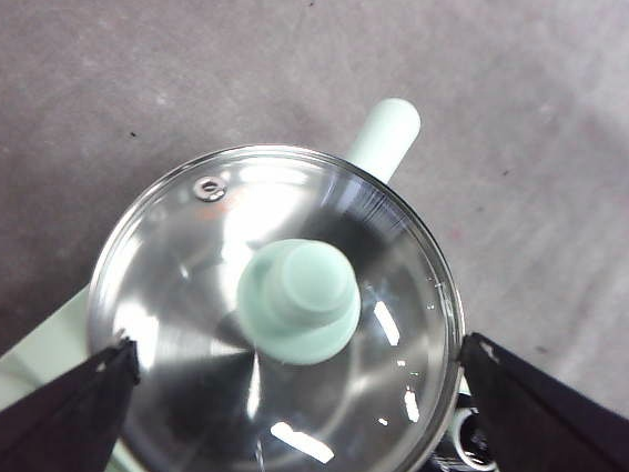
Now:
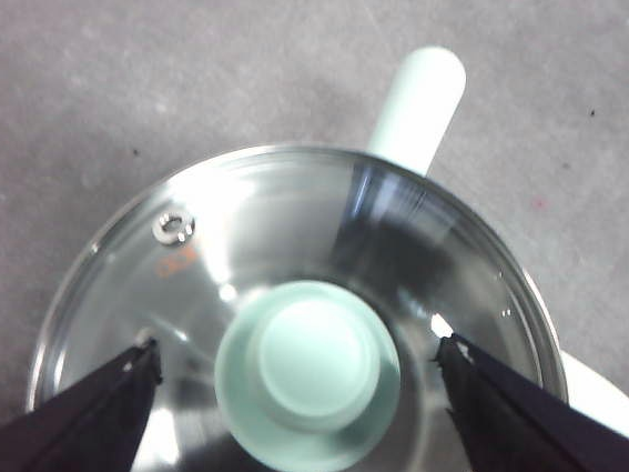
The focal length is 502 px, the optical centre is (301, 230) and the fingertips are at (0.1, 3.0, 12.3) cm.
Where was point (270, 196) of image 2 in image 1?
[279, 181]
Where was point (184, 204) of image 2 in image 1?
[221, 175]
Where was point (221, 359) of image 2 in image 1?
[243, 277]
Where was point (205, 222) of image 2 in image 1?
[232, 190]
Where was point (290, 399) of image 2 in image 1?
[299, 297]
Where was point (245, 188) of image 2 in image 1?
[263, 172]
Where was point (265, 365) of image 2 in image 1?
[287, 275]
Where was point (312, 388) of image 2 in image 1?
[314, 293]
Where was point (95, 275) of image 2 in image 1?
[148, 210]
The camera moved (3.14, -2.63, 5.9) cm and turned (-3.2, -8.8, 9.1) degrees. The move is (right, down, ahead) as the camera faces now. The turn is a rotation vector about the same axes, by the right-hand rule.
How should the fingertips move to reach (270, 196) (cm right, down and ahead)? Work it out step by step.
Same point in image 1: (279, 181)
Lens distortion: small
With the camera's turn undone = (279, 181) rotated by (3.2, 8.8, -9.1) degrees = (346, 150)
Disparity in x = 346 - 270 = 76 px
Pixels from centre = 346 - 301 = 45 px
Depth = (focal length * move right - pixels from centre * move ahead) / disparity = (502 * 3.14 - 45 * 5.9) / 76 = (1576.28 - 265.5) / 76 = 1310.78 / 76 = 17.2 cm
Right of the camera = (x - centre x) * depth / focal length = (270 - 301) * 17.2 / 502 = -1.1 cm
Down from the camera = (y - centre y) * depth / focal length = (196 - 230) * 17.2 / 502 = -1.2 cm
From the fingertips = (right, down, depth) - fingertips = (-1.1, -1.2, 17.2) - (0.1, 3.0, 12.3) = (-1.2, -4.2, 4.9) cm
Is that point where the fingertips would close? no
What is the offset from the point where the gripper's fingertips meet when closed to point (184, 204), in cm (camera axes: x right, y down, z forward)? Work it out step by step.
Same point in image 1: (221, 175)
Lens distortion: small
With the camera's turn undone = (221, 175) rotated by (3.2, 8.8, -9.1) degrees = (288, 155)
Disparity in x = 288 - 184 = 104 px
Pixels from centre = 288 - 301 = -13 px
Depth = (focal length * move right - pixels from centre * move ahead) / disparity = (502 * 3.14 - (-13) * 5.9) / 104 = (1576.28 - (-76.7)) / 104 = 1652.98 / 104 = 15.9 cm
Right of the camera = (x - centre x) * depth / focal length = (184 - 301) * 15.9 / 502 = -3.7 cm
Down from the camera = (y - centre y) * depth / focal length = (204 - 230) * 15.9 / 502 = -0.8 cm
From the fingertips = (right, down, depth) - fingertips = (-3.7, -0.8, 15.9) - (0.1, 3.0, 12.3) = (-3.8, -3.8, 3.6) cm
Is that point where the fingertips would close? no
